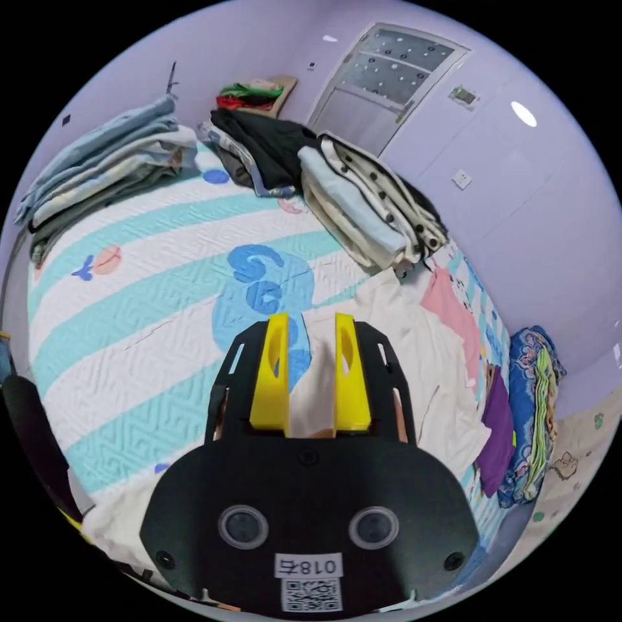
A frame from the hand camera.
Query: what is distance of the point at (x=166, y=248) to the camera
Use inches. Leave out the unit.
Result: 8.4
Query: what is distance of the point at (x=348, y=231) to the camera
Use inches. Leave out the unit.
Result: 13.6
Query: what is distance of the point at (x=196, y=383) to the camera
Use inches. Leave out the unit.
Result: 6.9
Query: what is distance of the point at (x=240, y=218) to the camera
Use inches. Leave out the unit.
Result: 11.7
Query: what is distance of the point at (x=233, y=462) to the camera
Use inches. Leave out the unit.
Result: 1.6
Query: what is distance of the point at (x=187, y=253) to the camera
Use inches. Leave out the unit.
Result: 9.0
